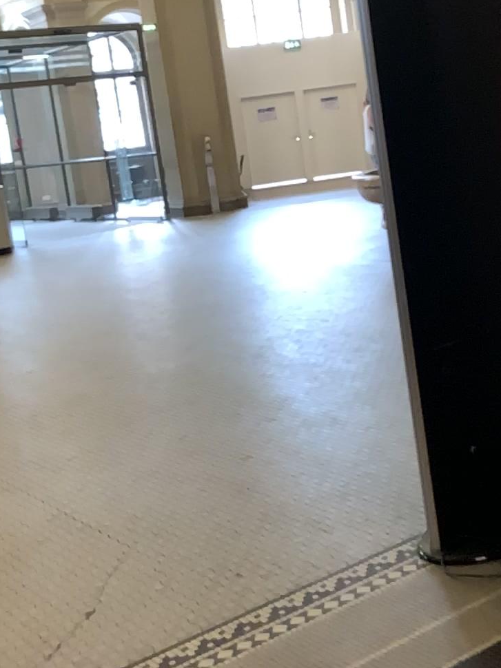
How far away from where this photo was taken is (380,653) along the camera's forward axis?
3.03m

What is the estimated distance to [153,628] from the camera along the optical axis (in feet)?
11.2

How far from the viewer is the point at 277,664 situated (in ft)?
10.1

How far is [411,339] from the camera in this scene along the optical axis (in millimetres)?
3388

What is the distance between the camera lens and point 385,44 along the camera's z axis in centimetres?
328

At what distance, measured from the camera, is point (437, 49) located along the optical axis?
131 inches

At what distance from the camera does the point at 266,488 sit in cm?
445

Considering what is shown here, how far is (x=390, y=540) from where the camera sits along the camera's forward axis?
379 centimetres

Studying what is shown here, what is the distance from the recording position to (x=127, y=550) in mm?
4035
